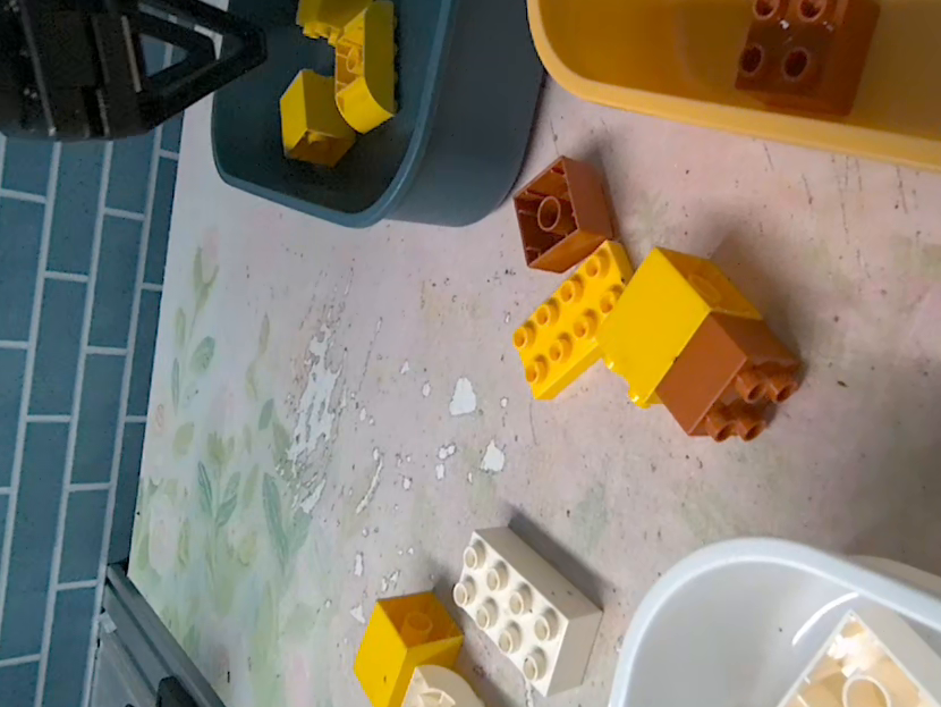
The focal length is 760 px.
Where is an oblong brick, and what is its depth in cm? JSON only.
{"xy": [568, 317], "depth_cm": 31.1}
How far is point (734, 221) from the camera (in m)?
0.270
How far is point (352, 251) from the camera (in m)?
0.468
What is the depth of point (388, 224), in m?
0.441
